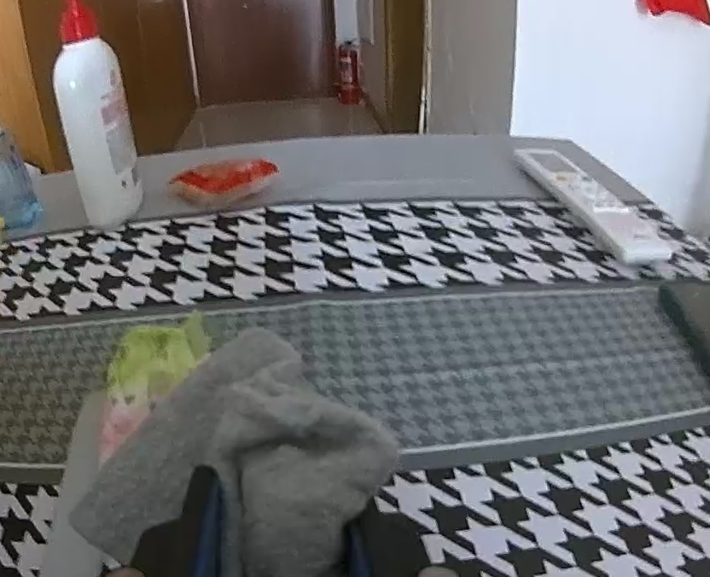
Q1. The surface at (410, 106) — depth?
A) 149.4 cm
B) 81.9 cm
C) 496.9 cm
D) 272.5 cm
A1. D

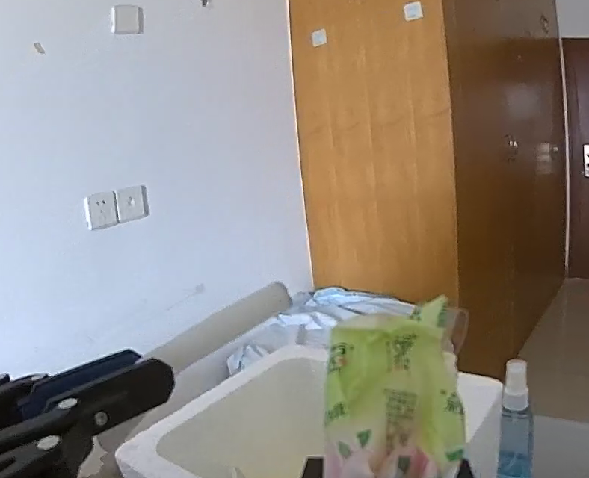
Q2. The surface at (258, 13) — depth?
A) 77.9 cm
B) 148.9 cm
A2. B

